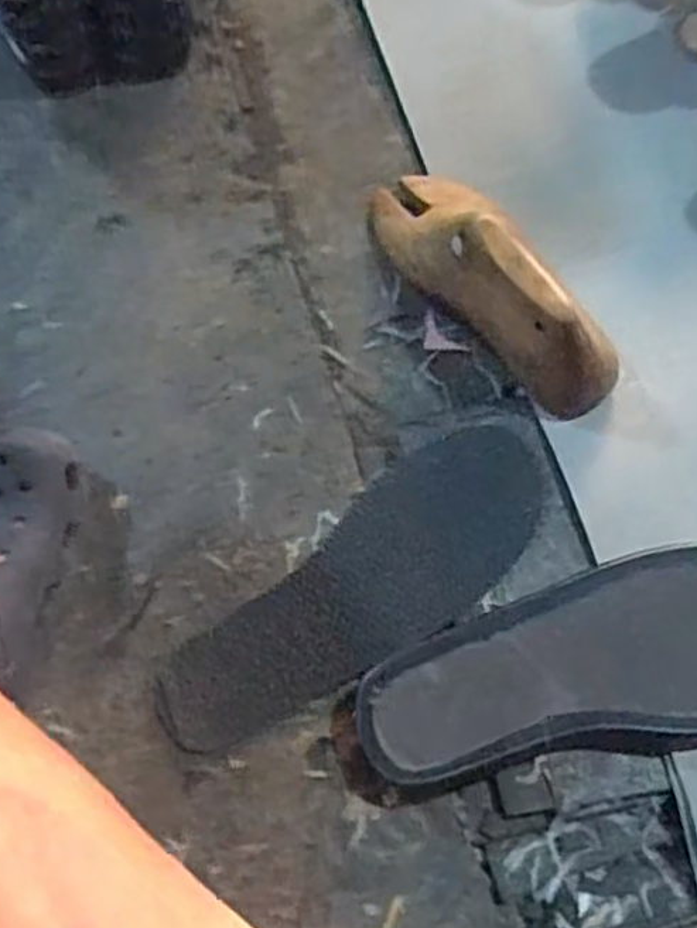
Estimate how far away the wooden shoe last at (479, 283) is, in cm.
57.5
